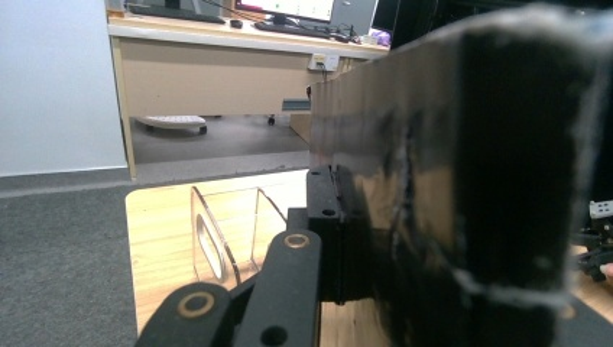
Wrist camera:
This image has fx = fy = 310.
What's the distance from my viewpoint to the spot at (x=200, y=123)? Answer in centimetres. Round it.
207 centimetres
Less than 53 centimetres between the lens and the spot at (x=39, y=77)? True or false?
false
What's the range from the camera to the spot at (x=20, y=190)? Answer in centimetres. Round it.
139 centimetres
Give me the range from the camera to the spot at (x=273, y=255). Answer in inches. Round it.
3 inches
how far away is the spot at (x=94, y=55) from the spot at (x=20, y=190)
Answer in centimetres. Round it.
70 centimetres
